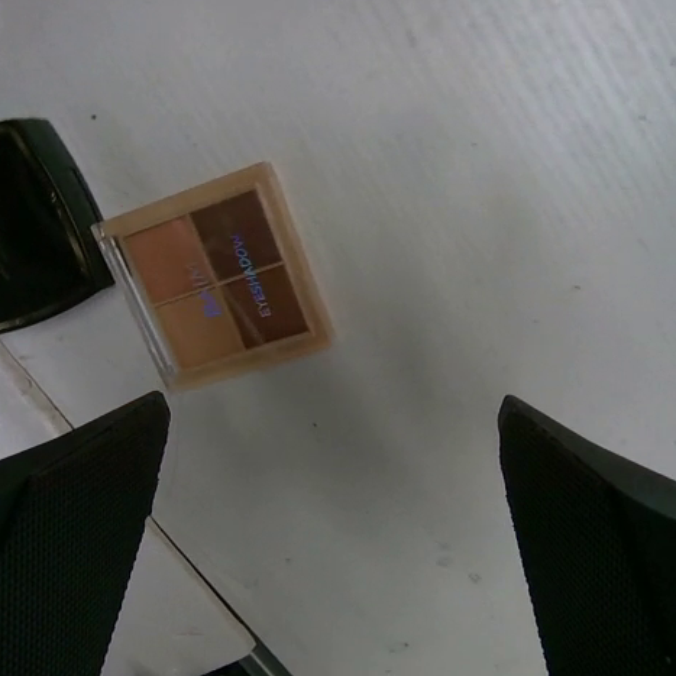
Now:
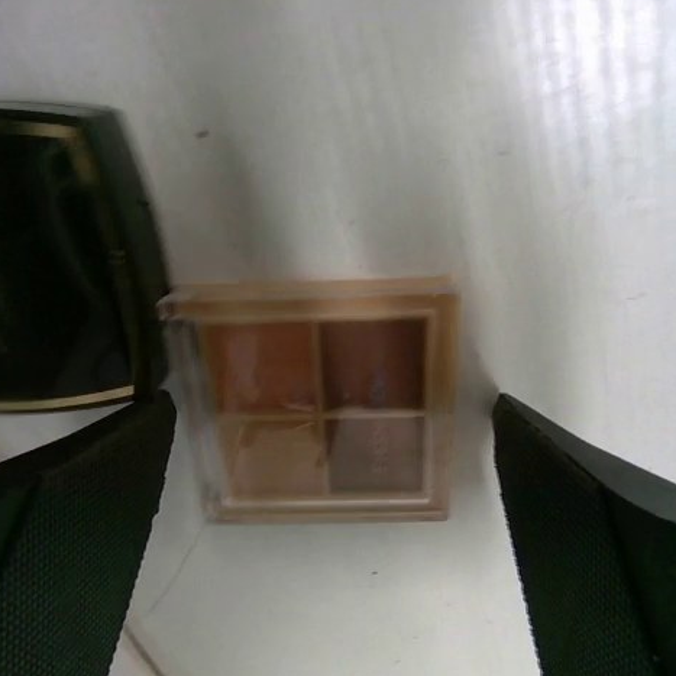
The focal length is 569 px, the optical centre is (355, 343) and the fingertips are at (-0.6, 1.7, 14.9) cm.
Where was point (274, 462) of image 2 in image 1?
[199, 331]
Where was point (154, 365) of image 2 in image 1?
[99, 274]
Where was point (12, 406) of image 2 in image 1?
[20, 320]
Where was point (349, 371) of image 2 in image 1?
[221, 244]
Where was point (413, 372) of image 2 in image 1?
[263, 232]
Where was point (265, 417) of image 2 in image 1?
[181, 296]
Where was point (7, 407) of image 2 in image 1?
[18, 322]
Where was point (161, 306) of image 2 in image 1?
[93, 229]
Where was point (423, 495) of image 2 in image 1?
[309, 332]
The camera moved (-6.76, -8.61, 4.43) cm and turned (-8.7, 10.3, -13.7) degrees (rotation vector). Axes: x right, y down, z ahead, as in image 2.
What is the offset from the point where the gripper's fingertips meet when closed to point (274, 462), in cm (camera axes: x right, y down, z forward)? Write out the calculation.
Match in image 1: (199, 331)
Lens distortion: small
Corrected for the turn = (199, 331) rotated by (8.7, -10.3, 13.7) degrees = (97, 187)
Disparity in y = 187 − 462 = -275 px
Pixels from centre = 187 − 343 = -156 px
Depth = (focal length × move down − pixels from centre × move ahead) ÷ disparity = (569 × (-8.61) − (-156) × 4.43) ÷ (-275) = (-4899.09 − (-691.08)) ÷ (-275) = -4208.01 ÷ (-275) = 15.3 cm
Right of the camera = (x − centre x) × depth ÷ focal length = (274 − 355) × 15.3 ÷ 569 = -2.2 cm
Down from the camera = (y − centre y) × depth ÷ focal length = (462 − 343) × 15.3 ÷ 569 = 3.2 cm
From the fingertips = (right, down, depth) − fingertips = (-2.2, 3.2, 15.3) − (-0.6, 1.7, 14.9) = (-1.6, 1.5, 0.4) cm
Would closing now pinch that exact spot? maybe
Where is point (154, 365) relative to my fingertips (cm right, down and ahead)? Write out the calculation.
Match in image 1: (99, 274)
Lens distortion: small
Corrected for the turn = (99, 274) rotated by (8.7, -10.3, 13.7) degrees = (-10, 90)
Disparity in y = 90 − 365 = -275 px
Pixels from centre = 90 − 343 = -253 px
Depth = (focal length × move down − pixels from centre × move ahead) ÷ disparity = (569 × (-8.61) − (-253) × 4.43) ÷ (-275) = (-4899.09 − (-1120.79)) ÷ (-275) = -3778.3 ÷ (-275) = 13.7 cm
Right of the camera = (x − centre x) × depth ÷ focal length = (154 − 355) × 13.7 ÷ 569 = -4.8 cm
Down from the camera = (y − centre y) × depth ÷ focal length = (365 − 343) × 13.7 ÷ 569 = 0.5 cm
From the fingertips = (right, down, depth) − fingertips = (-4.8, 0.5, 13.7) − (-0.6, 1.7, 14.9) = (-4.2, -1.2, -1.2) cm
Would closing now pinch that exact spot? maybe
